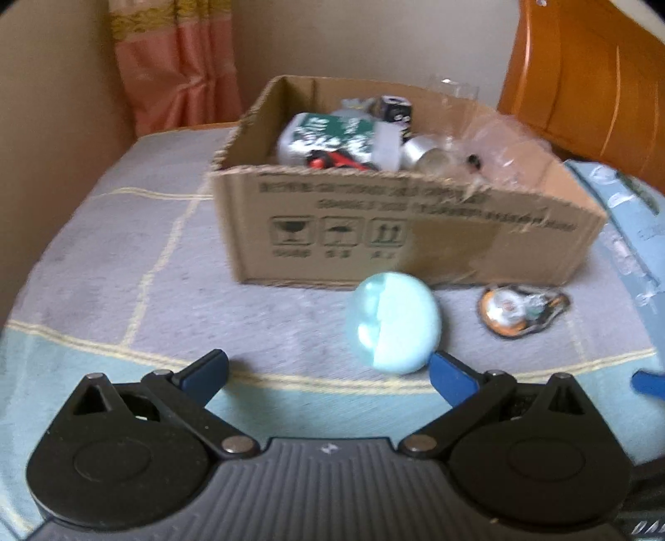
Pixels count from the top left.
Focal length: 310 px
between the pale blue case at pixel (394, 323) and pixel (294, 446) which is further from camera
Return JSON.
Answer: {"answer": "pale blue case at pixel (394, 323)"}
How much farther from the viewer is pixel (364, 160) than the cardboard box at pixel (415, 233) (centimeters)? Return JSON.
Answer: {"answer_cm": 3.4}
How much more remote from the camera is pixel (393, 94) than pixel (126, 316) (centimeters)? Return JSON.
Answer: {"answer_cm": 14.9}
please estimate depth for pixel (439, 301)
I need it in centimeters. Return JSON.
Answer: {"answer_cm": 18.7}
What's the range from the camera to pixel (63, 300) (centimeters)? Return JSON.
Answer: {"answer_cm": 15.8}
